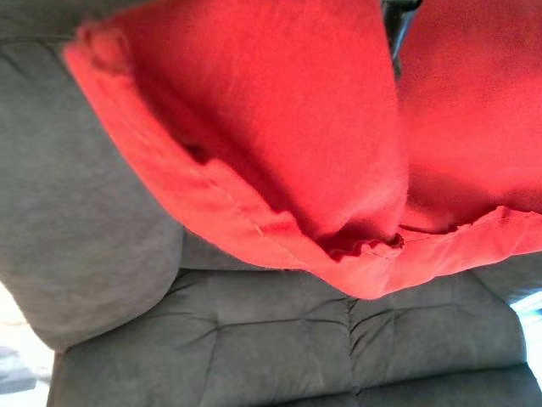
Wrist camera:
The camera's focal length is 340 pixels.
is pixel (x=53, y=347) behind pixel (x=109, y=297) depth-wise
(yes/no)
Answer:
yes
dist pixel (x=25, y=314) to pixel (x=172, y=248)? Answer in centimetres. Tell me briefly.
Answer:
Best guess: 26.9 cm.
When you look at this picture and think about how far things are from the camera, which would you say is nearer, pixel (x=243, y=382) or pixel (x=78, y=392)? Tell me briefly.
Answer:
It's pixel (x=78, y=392).
Tell me the distance from the viewpoint to pixel (x=172, y=248). Answer in centimetres. Tell me briefly.
Answer:
Its depth is about 61.1 cm.
If you measured from the camera, would pixel (x=317, y=336) or pixel (x=25, y=314) be closer? Tell me briefly.
Answer:
pixel (x=25, y=314)
what's the real distance pixel (x=317, y=336) to pixel (x=53, y=347)
Answer in centimetres. Tell me briefly.
Answer:
roughly 61.4 cm
how far pixel (x=78, y=392) from pixel (x=243, y=382)
Answer in centimetres. Tell me briefly.
Answer:
Roughly 34.5 cm.
